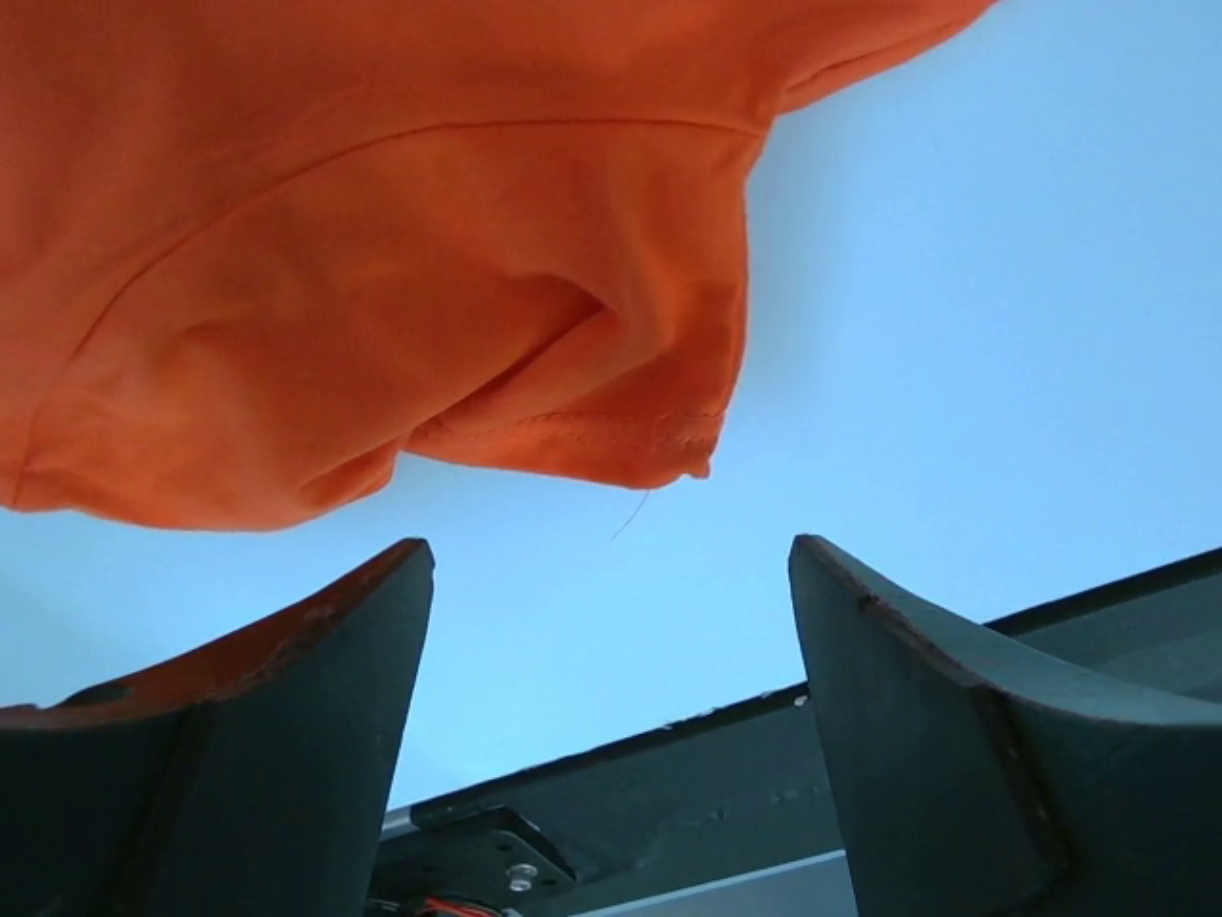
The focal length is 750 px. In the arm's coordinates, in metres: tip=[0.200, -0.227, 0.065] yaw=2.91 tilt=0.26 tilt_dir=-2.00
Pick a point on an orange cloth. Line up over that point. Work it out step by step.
Orange cloth: pixel (382, 230)
Going straight down, the gripper lands at: (601, 444)
Error right in the picture: about -0.043 m
Error up in the picture: about 0.052 m
Picture right, in the arm's axes = (cos(yaw), sin(yaw)) = (cos(2.91), sin(2.91)) = (-0.973, 0.230)
Picture up, in the arm's axes = (-sin(yaw), cos(yaw)) = (-0.230, -0.973)
Move = error right * picture right + error up * picture up = -0.043 * (-0.973, 0.230) + 0.052 * (-0.230, -0.973) = (0.030, -0.060) m
Goal = tip + move = (0.200, -0.227) + (0.030, -0.060) = (0.230, -0.287) m
Length of the move = sqrt(0.030^2 + (-0.060)^2) = 0.067 m
Already lined up (within 0.02 m)? 0.067 >= 0.02, so no
